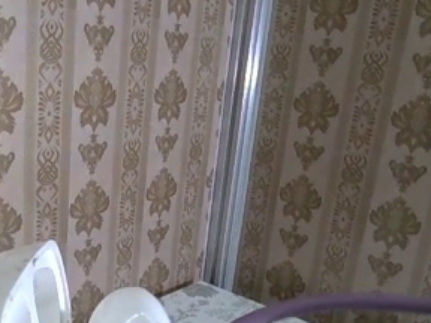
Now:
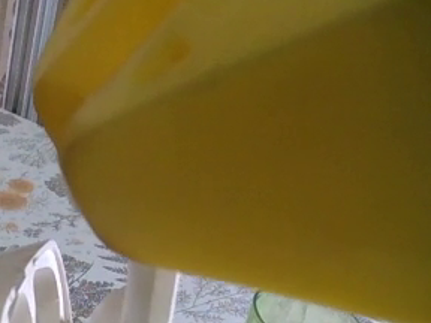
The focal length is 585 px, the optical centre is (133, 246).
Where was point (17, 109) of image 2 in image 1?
[214, 280]
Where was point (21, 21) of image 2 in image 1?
[216, 205]
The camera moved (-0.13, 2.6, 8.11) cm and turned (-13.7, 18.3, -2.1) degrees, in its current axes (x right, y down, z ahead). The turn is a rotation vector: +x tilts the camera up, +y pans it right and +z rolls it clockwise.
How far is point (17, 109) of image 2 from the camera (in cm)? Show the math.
Match in image 1: (214, 280)
Lens distortion: small
With the camera's turn undone = (214, 280) rotated by (13.7, -18.3, 2.1) degrees = (26, 137)
Parallax in y = 137 - 109 = 28 px
Pixels from centre = 137 - 246 = -109 px
Depth = (focal length × move down - pixels from centre × move ahead) / parallax = (585 × 2.6 - (-109) × 8.11) / 28 = (1521 - (-883.99)) / 28 = 2404.99 / 28 = 85.9 cm
